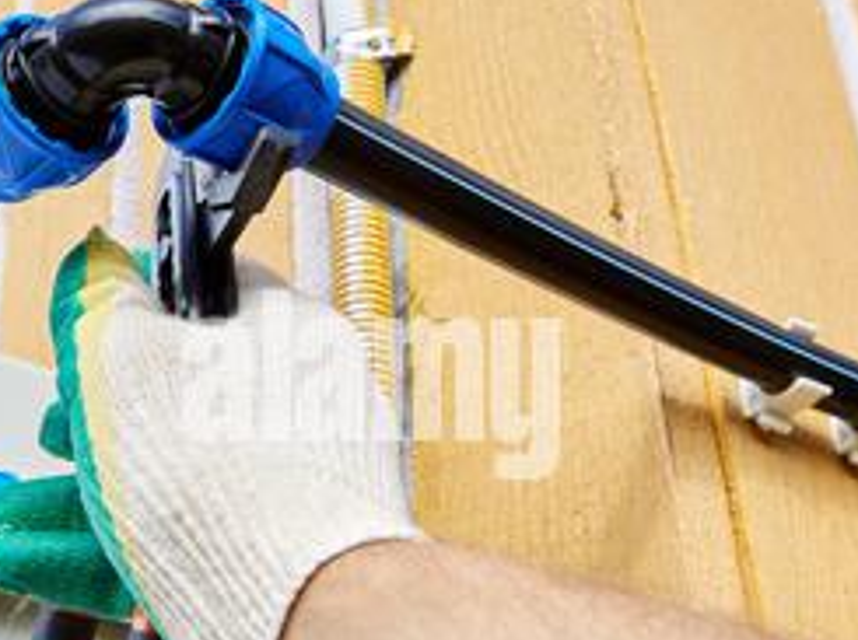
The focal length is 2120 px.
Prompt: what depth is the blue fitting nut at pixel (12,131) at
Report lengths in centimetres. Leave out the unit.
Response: 64.3

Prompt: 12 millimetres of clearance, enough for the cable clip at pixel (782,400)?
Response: No

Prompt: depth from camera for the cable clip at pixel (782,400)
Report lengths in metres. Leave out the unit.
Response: 0.774

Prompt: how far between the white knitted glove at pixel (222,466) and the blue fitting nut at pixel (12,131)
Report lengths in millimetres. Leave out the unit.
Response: 121

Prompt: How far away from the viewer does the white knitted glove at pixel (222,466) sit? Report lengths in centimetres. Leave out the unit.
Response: 65.8

